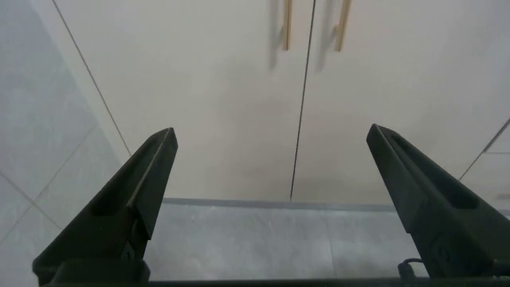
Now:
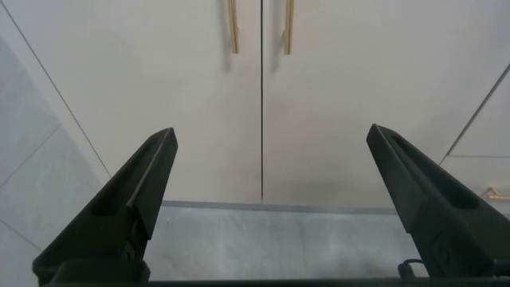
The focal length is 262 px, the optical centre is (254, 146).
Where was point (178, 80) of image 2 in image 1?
[222, 77]
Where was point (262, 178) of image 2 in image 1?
[294, 176]
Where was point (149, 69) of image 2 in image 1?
[194, 67]
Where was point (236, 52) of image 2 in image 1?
[286, 49]
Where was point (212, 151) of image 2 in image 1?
[247, 148]
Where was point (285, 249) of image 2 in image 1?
[313, 247]
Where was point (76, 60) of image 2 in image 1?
[121, 58]
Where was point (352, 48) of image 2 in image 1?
[400, 45]
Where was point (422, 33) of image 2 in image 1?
[472, 29]
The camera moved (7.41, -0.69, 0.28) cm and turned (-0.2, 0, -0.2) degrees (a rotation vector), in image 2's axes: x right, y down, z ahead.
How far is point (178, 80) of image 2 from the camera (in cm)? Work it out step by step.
Match in image 1: (222, 77)
Lens distortion: small
Without the rotation = (222, 77) rotated by (0.2, 0, 0.2) degrees = (222, 76)
Disparity in x = 222 - 178 = 44 px
Pixels from centre = 222 - 254 = -32 px
Depth = (focal length · move right - pixels from centre · move ahead) / disparity = (262 · 7.41 - (-32) · 0.28) / 44 = (1941.42 - (-8.96)) / 44 = 1950.38 / 44 = 44.3 cm
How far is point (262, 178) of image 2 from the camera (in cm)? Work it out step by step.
Match in image 1: (294, 176)
Lens distortion: small
Without the rotation = (294, 176) rotated by (0.2, 0, 0.2) degrees = (294, 175)
Disparity in x = 294 - 262 = 32 px
Pixels from centre = 294 - 254 = 40 px
Depth = (focal length · move right - pixels from centre · move ahead) / disparity = (262 · 7.41 - 40 · 0.28) / 32 = (1941.42 - 11.2) / 32 = 1930.22 / 32 = 60.3 cm
